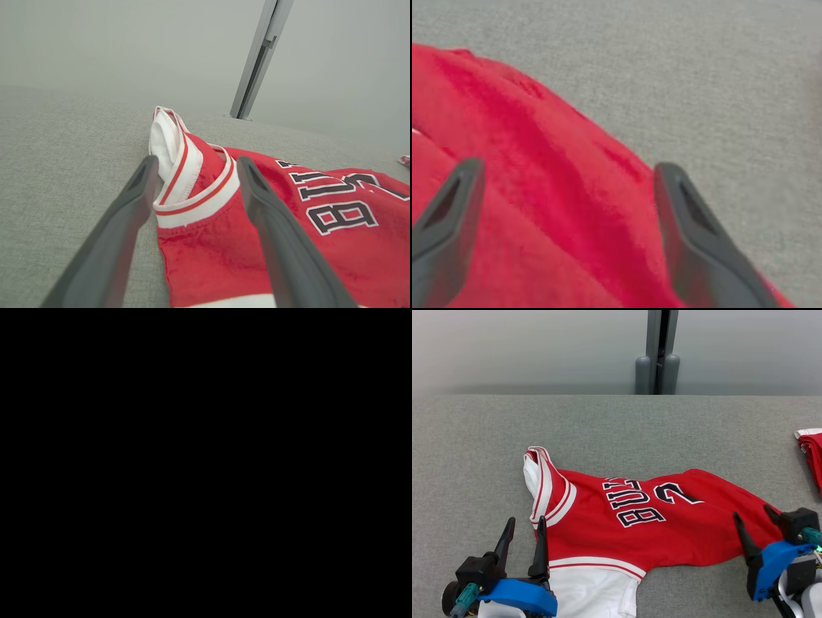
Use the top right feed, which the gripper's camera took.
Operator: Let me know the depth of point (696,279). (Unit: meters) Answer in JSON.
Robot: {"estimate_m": 0.081}
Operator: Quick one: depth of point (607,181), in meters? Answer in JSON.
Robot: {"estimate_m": 0.159}
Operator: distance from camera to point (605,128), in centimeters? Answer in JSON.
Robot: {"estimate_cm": 21.2}
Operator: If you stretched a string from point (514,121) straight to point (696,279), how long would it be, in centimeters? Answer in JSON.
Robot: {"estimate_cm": 10.9}
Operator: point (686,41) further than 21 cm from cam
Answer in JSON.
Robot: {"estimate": true}
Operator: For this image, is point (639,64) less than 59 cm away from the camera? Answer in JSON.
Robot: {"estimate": true}
